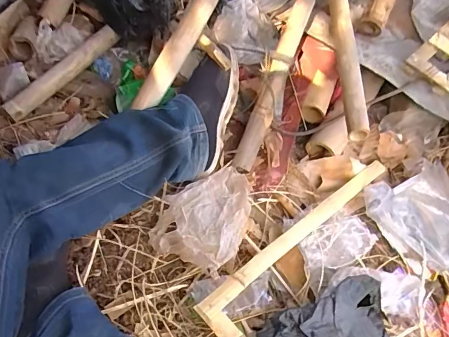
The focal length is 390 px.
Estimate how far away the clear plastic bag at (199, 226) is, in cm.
71.5
